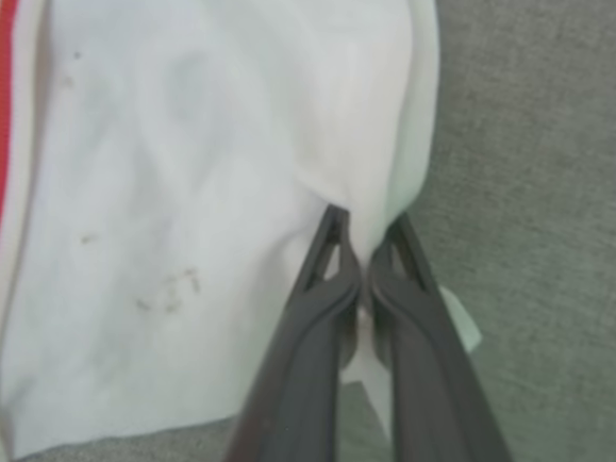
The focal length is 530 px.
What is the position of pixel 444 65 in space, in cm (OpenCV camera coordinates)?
(3.0, -3.6, 10.9)

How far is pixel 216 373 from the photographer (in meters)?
0.114

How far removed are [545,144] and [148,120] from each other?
0.085 m

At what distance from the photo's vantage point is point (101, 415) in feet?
0.389

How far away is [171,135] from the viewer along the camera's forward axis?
0.355ft

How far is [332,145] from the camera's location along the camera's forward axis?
10.0 cm

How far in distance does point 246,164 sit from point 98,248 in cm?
3.5

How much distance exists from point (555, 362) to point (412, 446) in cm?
6.5

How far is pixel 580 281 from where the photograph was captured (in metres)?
0.112

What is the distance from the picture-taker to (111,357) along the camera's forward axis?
11.5 centimetres

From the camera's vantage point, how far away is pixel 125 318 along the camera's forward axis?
0.114m

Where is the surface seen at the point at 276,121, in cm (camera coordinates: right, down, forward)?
(-0.7, -2.2, 10.4)

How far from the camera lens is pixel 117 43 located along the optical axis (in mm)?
108

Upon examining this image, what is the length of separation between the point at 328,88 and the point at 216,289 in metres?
0.047

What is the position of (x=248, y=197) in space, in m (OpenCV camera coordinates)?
(-0.012, -0.007, 0.108)

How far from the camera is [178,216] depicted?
111mm

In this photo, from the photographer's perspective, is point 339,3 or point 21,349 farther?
point 21,349

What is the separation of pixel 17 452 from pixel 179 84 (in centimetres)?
8.8

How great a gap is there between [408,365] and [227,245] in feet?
0.168

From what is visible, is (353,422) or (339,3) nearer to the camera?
(339,3)
